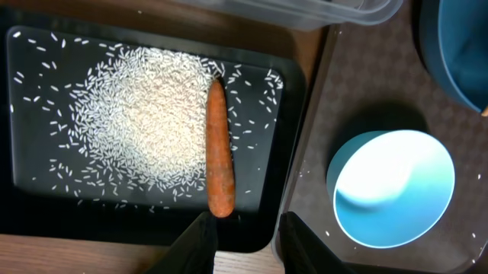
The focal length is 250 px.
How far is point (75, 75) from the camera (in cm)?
22.1
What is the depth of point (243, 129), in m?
0.25
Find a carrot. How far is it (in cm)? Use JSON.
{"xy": [221, 186], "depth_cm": 23.3}
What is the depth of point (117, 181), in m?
0.25
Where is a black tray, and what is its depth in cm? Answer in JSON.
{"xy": [40, 213], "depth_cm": 24.4}
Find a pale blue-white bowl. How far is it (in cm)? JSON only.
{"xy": [390, 172], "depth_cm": 27.1}
